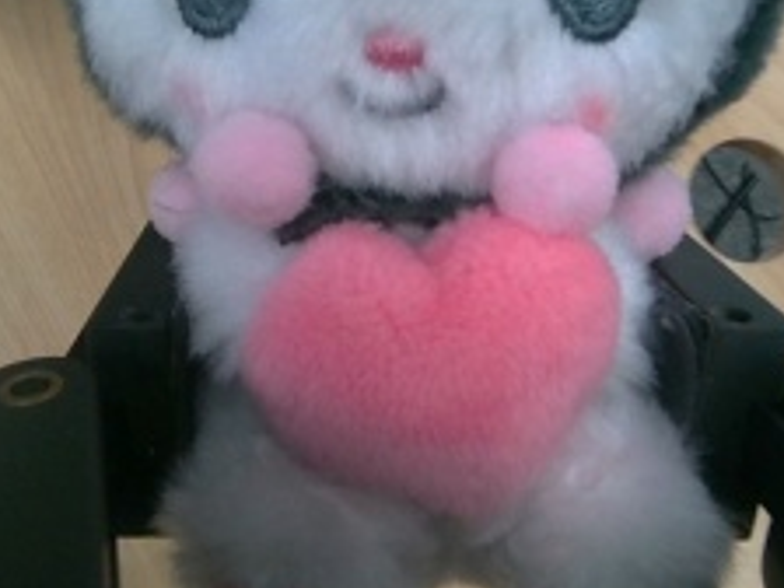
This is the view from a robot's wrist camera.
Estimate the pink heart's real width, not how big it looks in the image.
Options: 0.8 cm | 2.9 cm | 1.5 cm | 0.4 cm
2.9 cm
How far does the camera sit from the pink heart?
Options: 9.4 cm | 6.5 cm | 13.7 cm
6.5 cm
